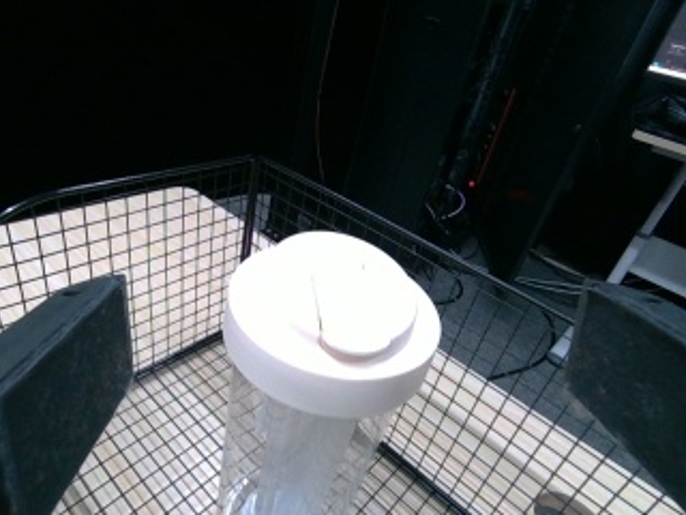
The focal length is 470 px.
Query: what depth is the white lid seen at (331, 327) at
A. 153mm
B. 76mm
Result: A
Query: How broad is the white lid seen at (331, 327)?
A. 79mm
B. 52mm
Result: A
